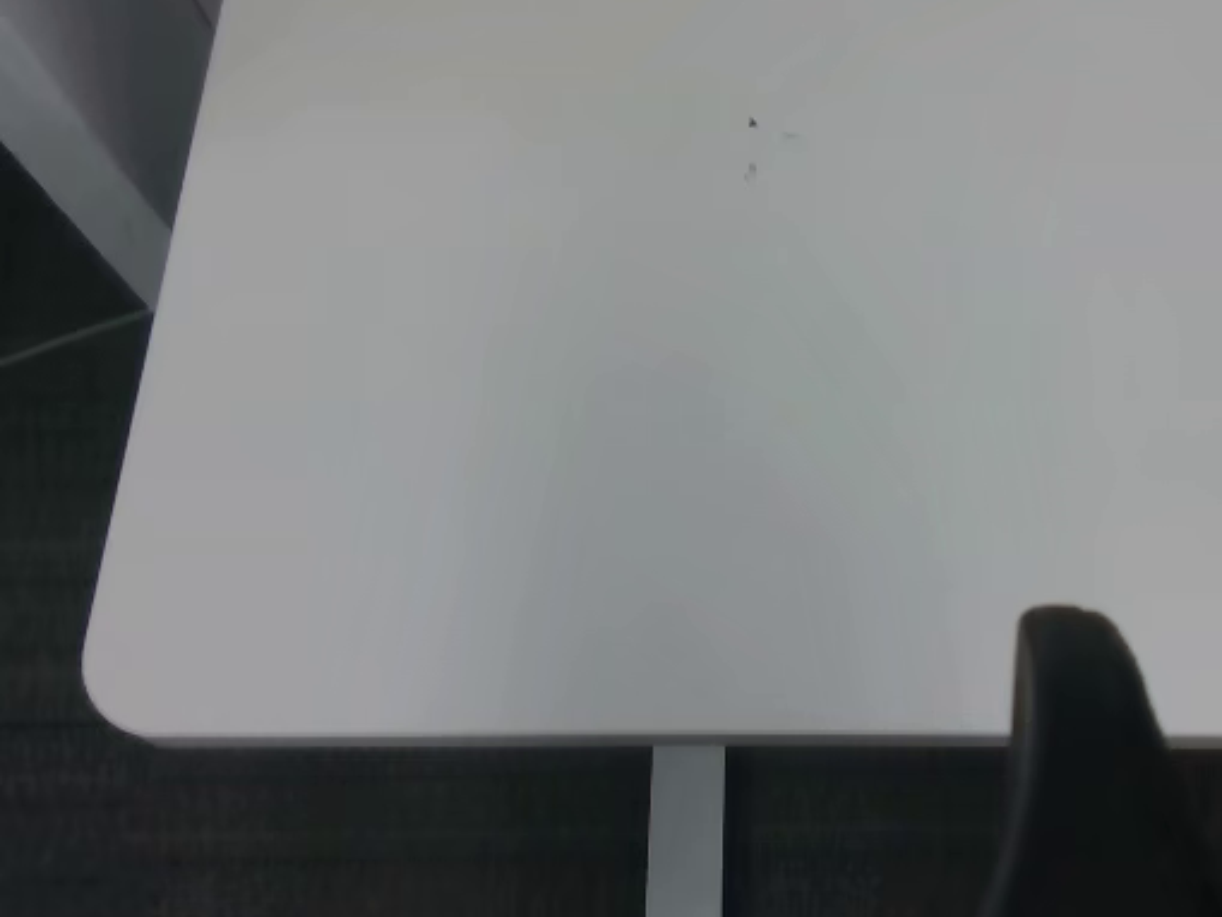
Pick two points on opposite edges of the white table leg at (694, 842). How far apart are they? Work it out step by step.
Physical size ≈ 6.2 cm
Opposite edges: (649, 842), (721, 842)
Apparent size = 721 − 649 = 72 px
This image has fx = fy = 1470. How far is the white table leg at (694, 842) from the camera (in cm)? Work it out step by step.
Depth = focal length × physical size ÷ apparent size = 1470 × 6.2 ÷ 72 = 126.6 cm
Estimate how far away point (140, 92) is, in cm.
76.3
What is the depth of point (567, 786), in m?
1.31
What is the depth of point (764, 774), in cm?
131.0
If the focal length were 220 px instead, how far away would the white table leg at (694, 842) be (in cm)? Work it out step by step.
Depth = focal length × physical size ÷ apparent size = 220 × 6.2 ÷ 72 = 18.9 cm
